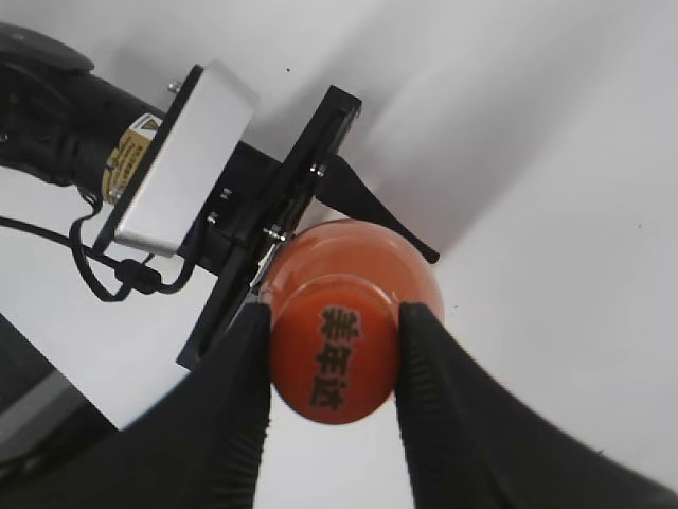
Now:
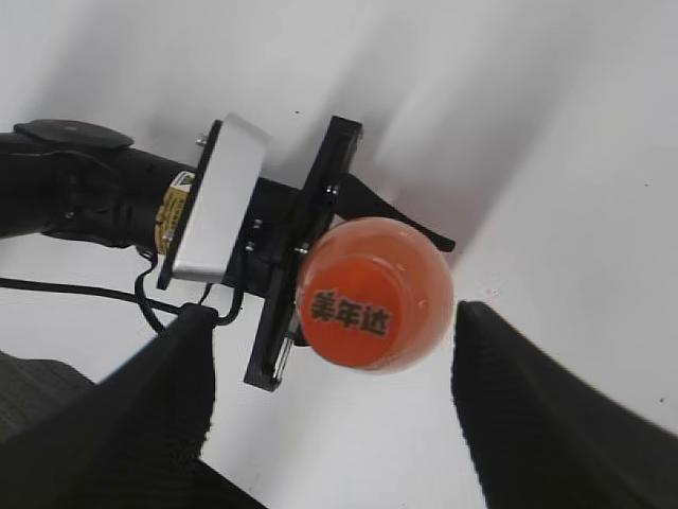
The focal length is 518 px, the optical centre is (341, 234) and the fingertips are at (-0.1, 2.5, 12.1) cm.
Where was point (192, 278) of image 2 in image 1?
[137, 246]
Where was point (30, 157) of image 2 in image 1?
out of view
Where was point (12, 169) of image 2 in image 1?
out of view
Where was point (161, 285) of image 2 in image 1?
[99, 246]
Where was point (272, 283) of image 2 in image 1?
[230, 262]
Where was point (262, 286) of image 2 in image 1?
[217, 263]
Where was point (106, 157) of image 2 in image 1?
[56, 80]
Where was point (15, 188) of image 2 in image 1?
out of view
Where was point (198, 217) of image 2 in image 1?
[157, 175]
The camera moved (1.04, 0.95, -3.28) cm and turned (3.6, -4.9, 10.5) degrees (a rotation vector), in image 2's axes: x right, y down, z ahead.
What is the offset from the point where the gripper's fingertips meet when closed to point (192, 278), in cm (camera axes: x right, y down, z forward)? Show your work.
Same point in image 1: (137, 246)
Lens distortion: small
With the camera's turn undone = (137, 246) rotated by (-3.6, 4.9, -10.5) degrees = (194, 310)
Parallax in y = 310 − 278 = 32 px
Pixels from centre = 310 − 234 = 76 px
Depth = (focal length × move down − pixels from centre × move ahead) ÷ parallax = (518 × 0.95 − 76 × (-3.28)) ÷ 32 = (492.1 − (-249.28)) ÷ 32 = 741.38 ÷ 32 = 23.2 cm
Right of the camera = (x − centre x) × depth ÷ focal length = (192 − 341) × 23.2 ÷ 518 = -6.7 cm
Down from the camera = (y − centre y) × depth ÷ focal length = (278 − 234) × 23.2 ÷ 518 = 2.0 cm
From the fingertips = (right, down, depth) − fingertips = (-6.7, 2.0, 23.2) − (-0.1, 2.5, 12.1) = (-6.6, -0.5, 11.1) cm
Would the fingertips close on that exact spot? no
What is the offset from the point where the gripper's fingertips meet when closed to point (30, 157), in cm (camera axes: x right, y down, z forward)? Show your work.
Same point in image 1: out of view, so can't triangulate
Depth ≈ 26.9 cm
Right of the camera ≈ -16.0 cm
Down from the camera ≈ -4.0 cm
From the fingertips = (right, down, depth) − fingertips = (-16.0, -4.0, 26.9) − (-0.1, 2.5, 12.1) = (-15.9, -6.5, 14.8) cm
Would the fingertips close on that exact spot? no
